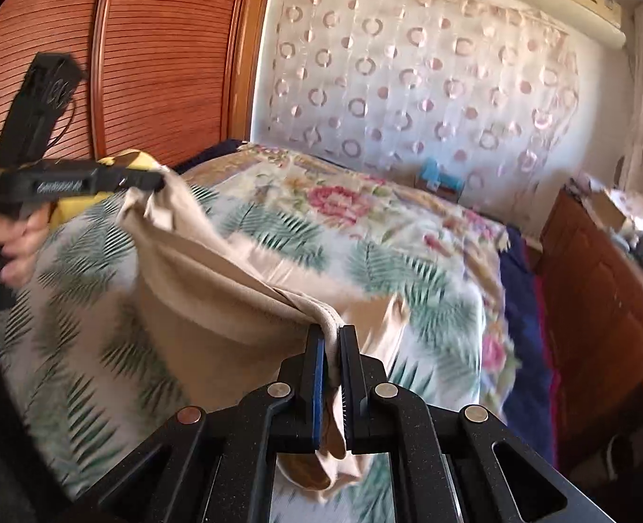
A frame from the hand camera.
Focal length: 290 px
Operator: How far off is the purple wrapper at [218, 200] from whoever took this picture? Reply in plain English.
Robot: I'd need a view that shows the purple wrapper, and this one doesn't.
Operator: Point to a slatted wooden wardrobe, then give the depth in centimetres.
Robot: [144, 55], 69.0 cm
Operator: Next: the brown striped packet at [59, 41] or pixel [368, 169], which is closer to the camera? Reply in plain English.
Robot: I can't see the brown striped packet here.
